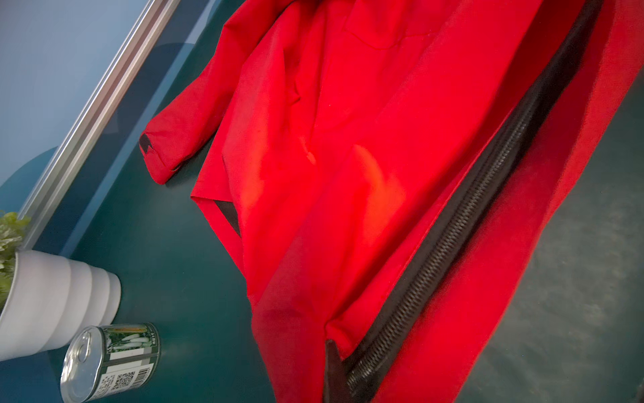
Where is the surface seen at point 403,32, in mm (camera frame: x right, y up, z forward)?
(88, 179, 231)

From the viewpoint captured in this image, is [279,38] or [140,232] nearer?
[279,38]

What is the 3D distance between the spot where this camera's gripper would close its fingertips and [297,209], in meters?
0.146

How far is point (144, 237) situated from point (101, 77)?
11.21 inches

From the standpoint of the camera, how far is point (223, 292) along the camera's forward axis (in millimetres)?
270

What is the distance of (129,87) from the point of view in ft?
1.366

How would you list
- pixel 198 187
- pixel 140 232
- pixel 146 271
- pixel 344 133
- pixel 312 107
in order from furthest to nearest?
pixel 140 232 → pixel 146 271 → pixel 198 187 → pixel 312 107 → pixel 344 133

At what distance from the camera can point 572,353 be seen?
0.484 feet

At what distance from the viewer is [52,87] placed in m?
0.361

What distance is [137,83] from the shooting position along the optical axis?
42.5cm

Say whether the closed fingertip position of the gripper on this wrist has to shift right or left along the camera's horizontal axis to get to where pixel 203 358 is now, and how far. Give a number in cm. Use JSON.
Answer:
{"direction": "left", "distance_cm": 12.9}

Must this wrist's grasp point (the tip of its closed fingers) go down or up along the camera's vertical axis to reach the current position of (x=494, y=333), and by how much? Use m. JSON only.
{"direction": "down", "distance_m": 0.026}

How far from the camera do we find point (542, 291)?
16.1 cm

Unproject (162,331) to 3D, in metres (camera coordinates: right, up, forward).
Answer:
(-0.201, -0.134, 0.292)

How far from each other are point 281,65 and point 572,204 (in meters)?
0.279

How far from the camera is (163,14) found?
0.394 m

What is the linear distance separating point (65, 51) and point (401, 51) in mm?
511

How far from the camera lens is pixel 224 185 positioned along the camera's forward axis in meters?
0.292

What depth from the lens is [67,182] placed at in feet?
1.234

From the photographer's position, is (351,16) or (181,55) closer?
(351,16)

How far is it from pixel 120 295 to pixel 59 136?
0.284 m

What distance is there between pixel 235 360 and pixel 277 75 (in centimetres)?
28.8

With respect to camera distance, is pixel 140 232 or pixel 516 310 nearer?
pixel 516 310

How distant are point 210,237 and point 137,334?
135 millimetres

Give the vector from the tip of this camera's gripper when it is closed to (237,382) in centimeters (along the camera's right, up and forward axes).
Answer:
(-8.1, -10.6, 13.9)

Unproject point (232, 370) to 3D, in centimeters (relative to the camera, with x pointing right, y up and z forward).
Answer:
(-9.0, -14.9, 23.9)

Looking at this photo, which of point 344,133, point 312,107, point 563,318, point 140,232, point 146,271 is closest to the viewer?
point 563,318
